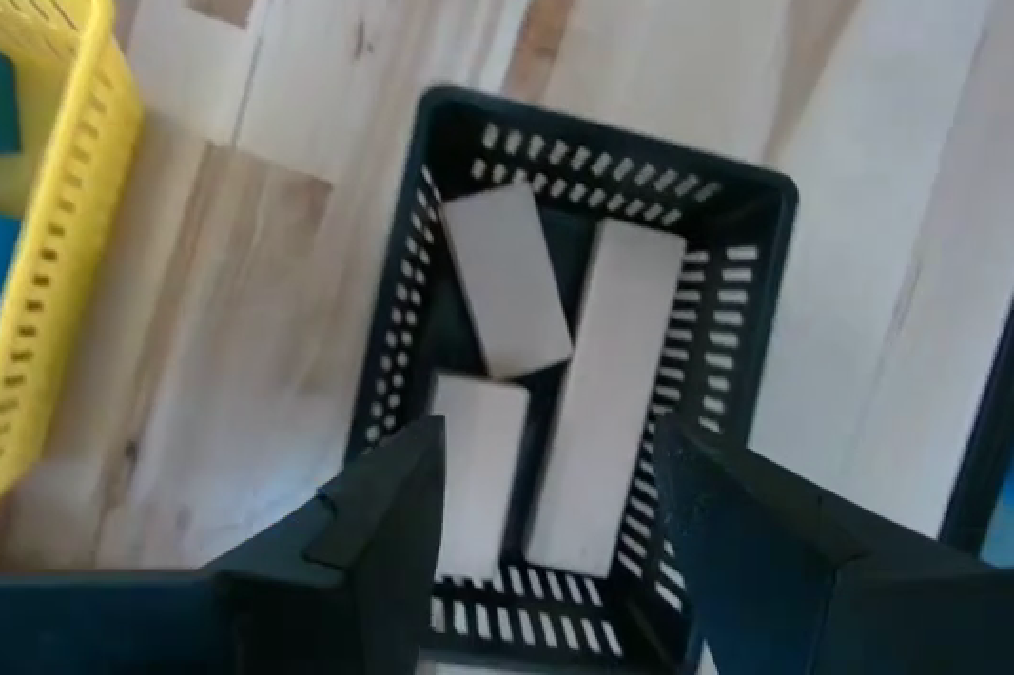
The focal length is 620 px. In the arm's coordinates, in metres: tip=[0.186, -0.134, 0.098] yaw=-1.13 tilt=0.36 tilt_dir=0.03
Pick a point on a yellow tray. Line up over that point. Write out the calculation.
Yellow tray: at (54, 183)
Where the gripper would land: (494, 395)
Error right in the image ≈ -0.113 m
Error up in the image ≈ 0.056 m
Image right, in the arm's axes = (cos(yaw), sin(yaw)) = (cos(-1.13), sin(-1.13)) = (0.427, -0.904)
Image up, in the arm's axes = (-sin(yaw), cos(yaw)) = (0.904, 0.427)
Move = error right × image right + error up × image up = -0.113 × (0.427, -0.904) + 0.056 × (0.904, 0.427) = (0.002, 0.126) m
New position = tip + move = (0.186, -0.134) + (0.002, 0.126) = (0.188, -0.008) m
Length of the move = √(0.002² + 0.126²) = 0.126 m
Lined up before the move (within 0.02 m)? 0.126 ≥ 0.02, so no
